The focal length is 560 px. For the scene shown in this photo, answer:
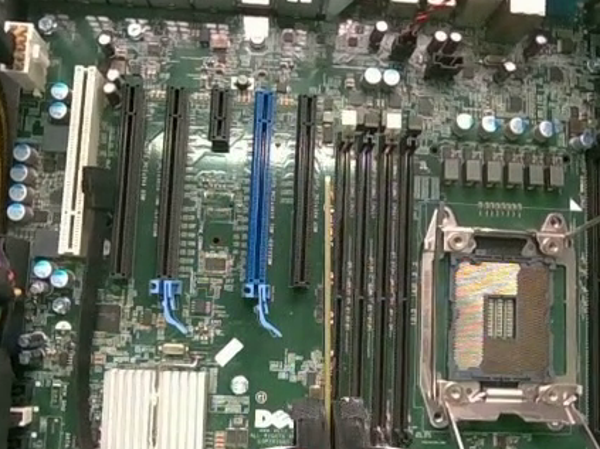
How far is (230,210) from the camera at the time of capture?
0.263m

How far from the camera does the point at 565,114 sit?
11.01 inches

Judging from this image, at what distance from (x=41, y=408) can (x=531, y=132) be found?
0.869 ft

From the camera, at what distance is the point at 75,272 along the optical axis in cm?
25.3

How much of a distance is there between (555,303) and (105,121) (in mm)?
231

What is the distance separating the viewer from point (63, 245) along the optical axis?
24.1 centimetres

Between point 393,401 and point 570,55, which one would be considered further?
point 570,55

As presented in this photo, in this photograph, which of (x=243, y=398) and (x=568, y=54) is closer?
(x=243, y=398)

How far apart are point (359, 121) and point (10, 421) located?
20.4cm

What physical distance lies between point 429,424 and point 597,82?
191 millimetres

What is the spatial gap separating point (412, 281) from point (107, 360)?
0.145m

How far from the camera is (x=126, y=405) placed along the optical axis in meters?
0.241

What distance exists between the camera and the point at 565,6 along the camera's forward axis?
28.2 centimetres

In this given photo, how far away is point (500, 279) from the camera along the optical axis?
10.38 inches

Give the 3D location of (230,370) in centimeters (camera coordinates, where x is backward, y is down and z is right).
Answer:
(-25.3, 6.7, -3.2)

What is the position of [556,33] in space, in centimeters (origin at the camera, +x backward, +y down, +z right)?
(-28.6, -9.8, 13.1)

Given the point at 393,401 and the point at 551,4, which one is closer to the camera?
the point at 393,401

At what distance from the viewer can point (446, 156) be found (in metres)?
0.272

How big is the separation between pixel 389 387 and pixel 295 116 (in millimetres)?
135

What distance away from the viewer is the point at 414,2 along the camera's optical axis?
26.6cm

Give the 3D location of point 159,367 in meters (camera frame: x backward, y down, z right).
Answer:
(-0.249, 0.065, -0.063)
